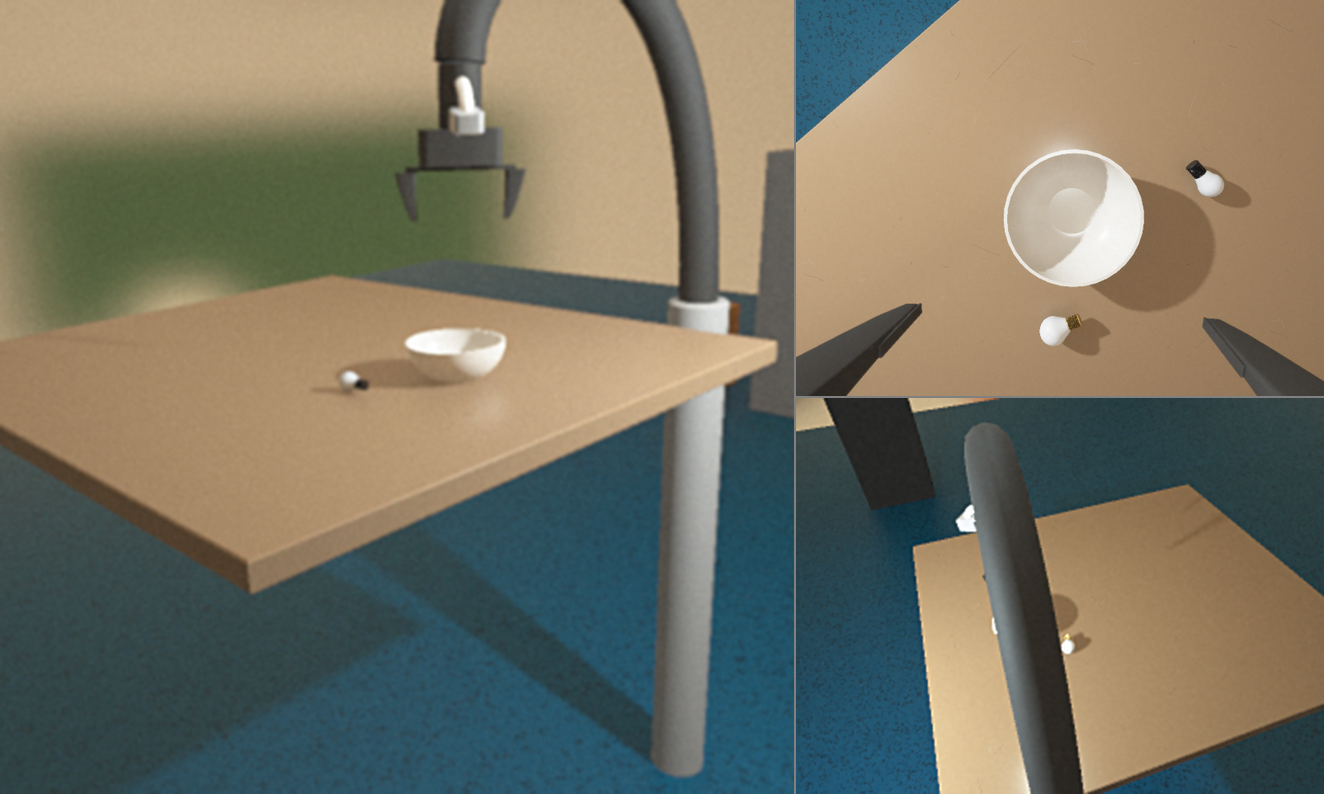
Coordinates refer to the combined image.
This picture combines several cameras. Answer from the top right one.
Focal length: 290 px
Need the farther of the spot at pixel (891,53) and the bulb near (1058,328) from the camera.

the spot at pixel (891,53)

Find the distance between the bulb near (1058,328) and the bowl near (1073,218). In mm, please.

roughly 115 millimetres

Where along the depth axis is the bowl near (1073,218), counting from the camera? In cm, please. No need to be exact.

roughly 30 centimetres

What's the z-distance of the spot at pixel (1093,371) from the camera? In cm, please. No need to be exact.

roughly 33 centimetres

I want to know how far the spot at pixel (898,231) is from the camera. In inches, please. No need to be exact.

roughly 12 inches

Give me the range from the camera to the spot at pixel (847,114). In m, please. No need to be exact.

roughly 0.29 metres

